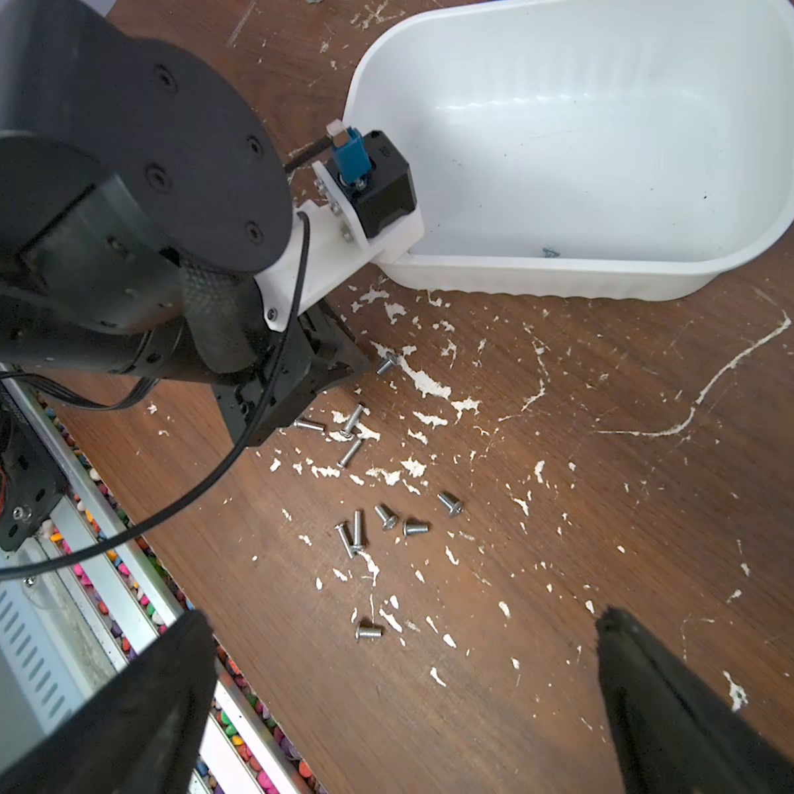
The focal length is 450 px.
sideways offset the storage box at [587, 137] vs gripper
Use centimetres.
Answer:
right by 12.5 centimetres
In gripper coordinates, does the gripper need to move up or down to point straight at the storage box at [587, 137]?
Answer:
up
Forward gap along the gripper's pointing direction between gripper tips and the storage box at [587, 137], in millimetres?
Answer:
around 280 millimetres
